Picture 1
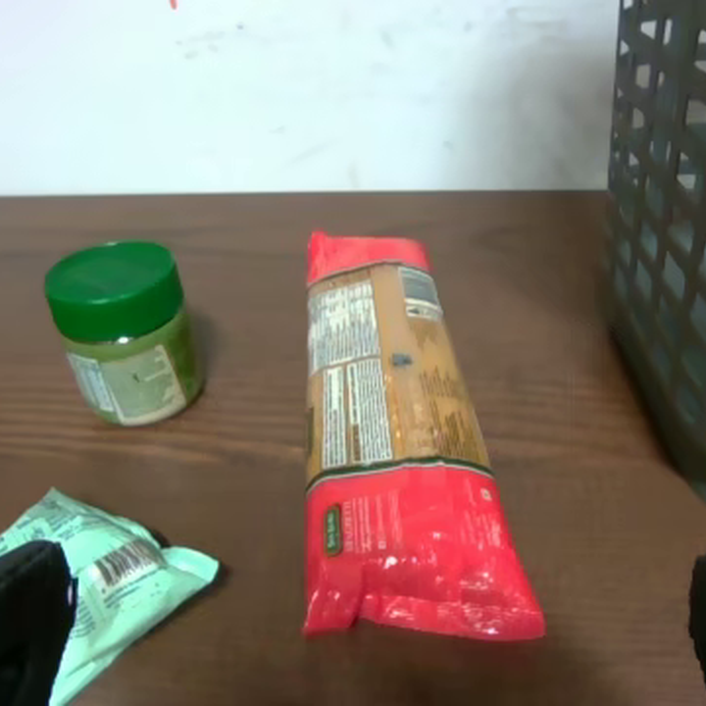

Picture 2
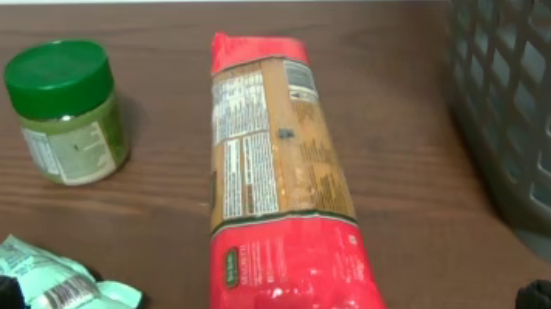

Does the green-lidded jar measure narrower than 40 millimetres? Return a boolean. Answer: false
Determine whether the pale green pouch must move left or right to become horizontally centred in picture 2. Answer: right
